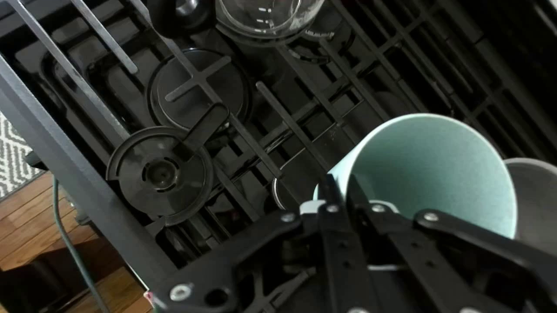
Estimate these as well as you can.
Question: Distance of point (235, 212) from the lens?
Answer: Depth: 38.7 cm.

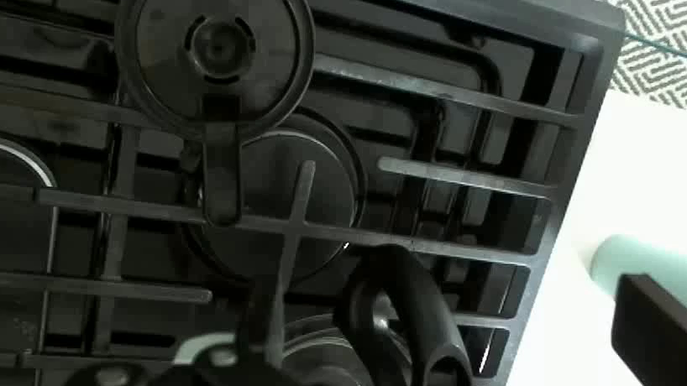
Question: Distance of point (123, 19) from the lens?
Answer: Depth: 31.5 cm.

